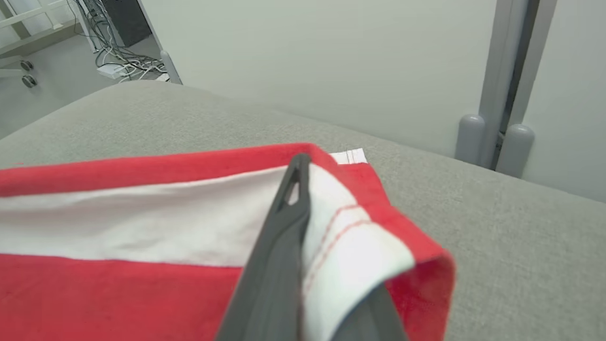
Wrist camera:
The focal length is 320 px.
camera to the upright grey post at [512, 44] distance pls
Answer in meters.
The camera is separated from the upright grey post at [512, 44] by 0.432 m.
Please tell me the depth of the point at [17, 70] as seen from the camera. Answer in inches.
The point at [17, 70] sits 75.0 in from the camera.
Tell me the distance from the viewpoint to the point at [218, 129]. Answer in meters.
Measured from the camera, the point at [218, 129] is 0.398 m away.
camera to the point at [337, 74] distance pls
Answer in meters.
The point at [337, 74] has a depth from the camera of 0.661 m.
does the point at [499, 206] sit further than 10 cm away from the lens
Yes.
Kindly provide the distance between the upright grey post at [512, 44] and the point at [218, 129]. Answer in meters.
As the crow flies, the upright grey post at [512, 44] to the point at [218, 129] is 0.427 m.
